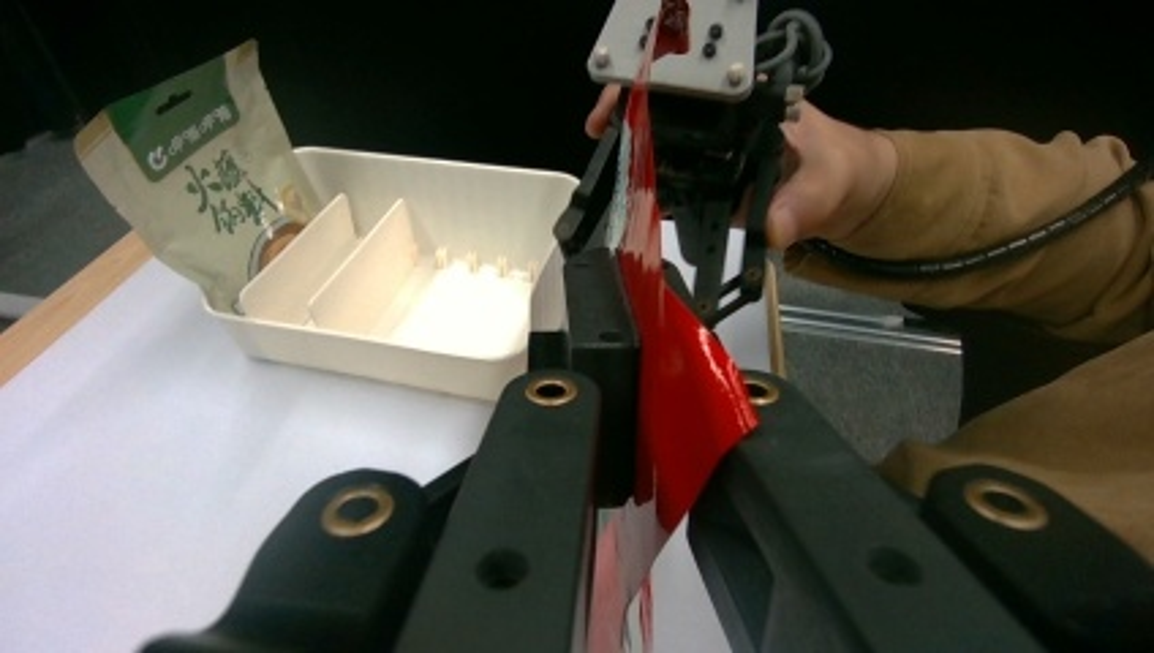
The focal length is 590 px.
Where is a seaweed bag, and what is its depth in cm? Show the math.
Pixel: (186, 156)
Endpoints: (159, 84), (248, 277)
Size in the image = √((248 − 159)² + (277 − 84)²) = 213 px
Real size ≈ 12.0 cm
Distance = focal length × real size / size in the image = 590 × 12.0 / 213 = 33.2 cm
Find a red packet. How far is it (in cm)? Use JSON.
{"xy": [695, 412], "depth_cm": 7.5}
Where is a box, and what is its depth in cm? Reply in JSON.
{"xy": [401, 295], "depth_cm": 45.1}
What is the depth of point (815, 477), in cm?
6.2
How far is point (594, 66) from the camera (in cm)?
20.4
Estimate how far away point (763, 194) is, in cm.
23.0
